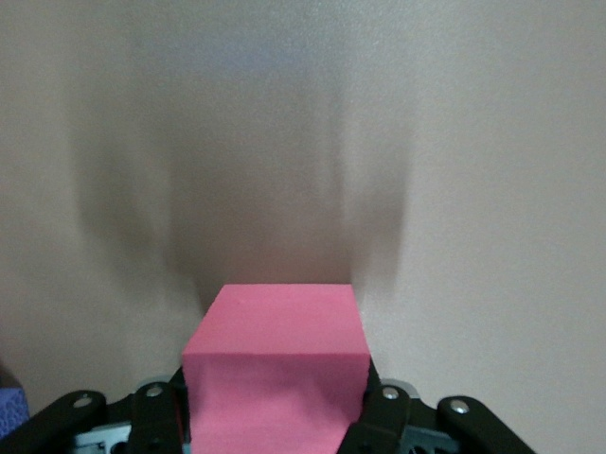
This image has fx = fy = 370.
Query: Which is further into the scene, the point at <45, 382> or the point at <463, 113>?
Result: The point at <45, 382>.
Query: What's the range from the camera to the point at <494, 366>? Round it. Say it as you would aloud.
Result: Eighteen centimetres.
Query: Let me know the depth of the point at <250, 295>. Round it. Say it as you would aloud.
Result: Sixteen centimetres.
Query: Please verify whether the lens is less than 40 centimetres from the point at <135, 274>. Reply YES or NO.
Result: YES.
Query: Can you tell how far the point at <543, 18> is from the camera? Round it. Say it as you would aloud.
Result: Fifteen centimetres.
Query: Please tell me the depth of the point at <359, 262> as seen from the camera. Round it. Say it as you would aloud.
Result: Seventeen centimetres.
